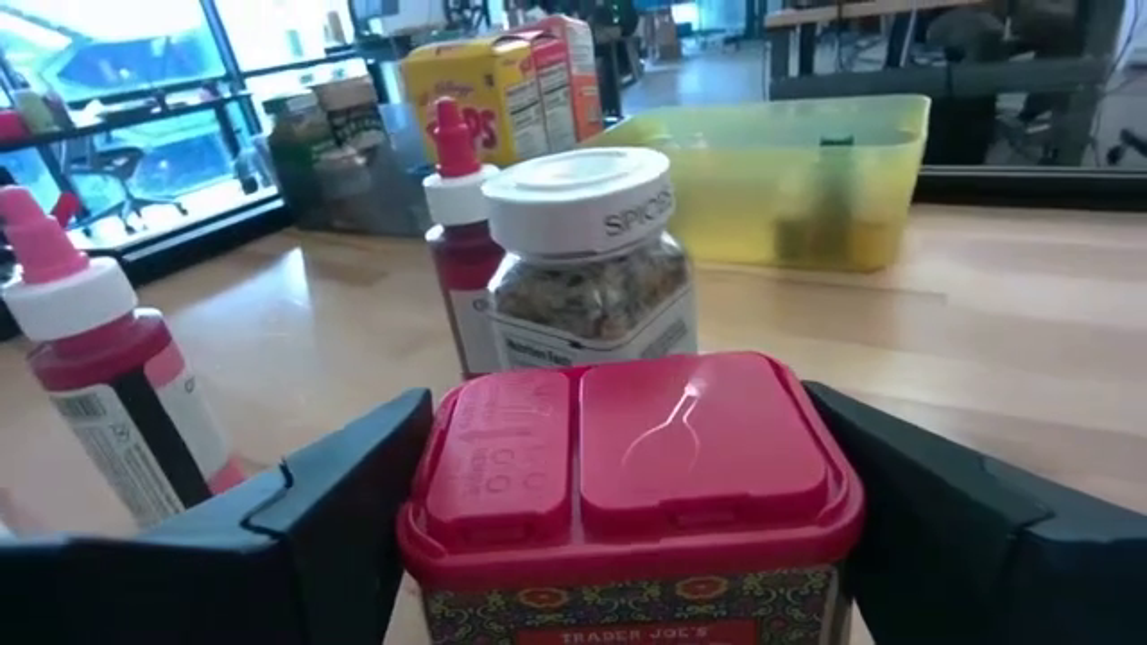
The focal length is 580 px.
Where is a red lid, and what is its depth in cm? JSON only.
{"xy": [651, 468], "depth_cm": 7.7}
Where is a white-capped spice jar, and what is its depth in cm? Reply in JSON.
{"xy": [592, 283], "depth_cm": 13.1}
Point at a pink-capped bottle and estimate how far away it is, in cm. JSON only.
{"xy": [104, 359], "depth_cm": 16.5}
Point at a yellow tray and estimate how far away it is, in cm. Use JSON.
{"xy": [794, 169], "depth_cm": 29.0}
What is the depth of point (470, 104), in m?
0.357
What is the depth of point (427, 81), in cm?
36.2
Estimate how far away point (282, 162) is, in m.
0.495
